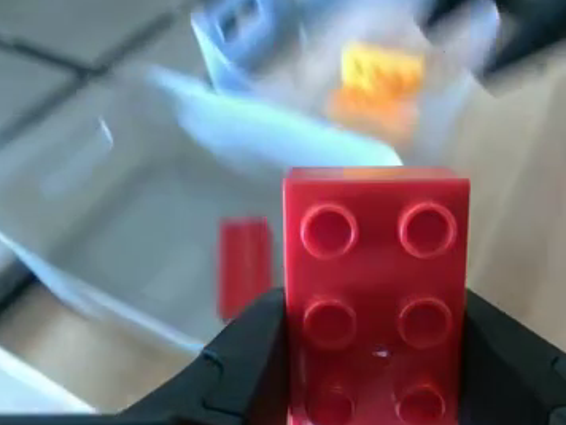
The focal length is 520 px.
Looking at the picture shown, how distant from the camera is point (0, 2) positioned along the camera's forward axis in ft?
8.045

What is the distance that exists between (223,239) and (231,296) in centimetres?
4.2

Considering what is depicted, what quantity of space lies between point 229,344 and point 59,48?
2.366 m

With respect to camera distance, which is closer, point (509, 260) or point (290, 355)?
point (290, 355)

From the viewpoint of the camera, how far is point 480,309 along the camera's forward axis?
91 mm

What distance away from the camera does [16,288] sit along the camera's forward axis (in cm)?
31.1

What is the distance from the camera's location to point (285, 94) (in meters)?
0.436

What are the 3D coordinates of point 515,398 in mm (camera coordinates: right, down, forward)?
(32, 25, 67)

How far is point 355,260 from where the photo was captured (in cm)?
8.7

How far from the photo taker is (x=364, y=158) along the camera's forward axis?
278 mm

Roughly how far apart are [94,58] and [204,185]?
1961 mm

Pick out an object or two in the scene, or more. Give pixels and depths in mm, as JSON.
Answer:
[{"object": "red brick", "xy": [376, 354], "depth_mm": 89}]

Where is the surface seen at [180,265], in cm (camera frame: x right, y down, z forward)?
(-6.3, 3.3, 32.4)

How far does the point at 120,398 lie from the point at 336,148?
17.7cm

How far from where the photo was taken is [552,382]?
6.4cm

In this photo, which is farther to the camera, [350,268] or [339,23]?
[339,23]

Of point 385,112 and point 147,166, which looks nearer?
point 147,166

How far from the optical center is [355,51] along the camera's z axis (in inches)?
16.37
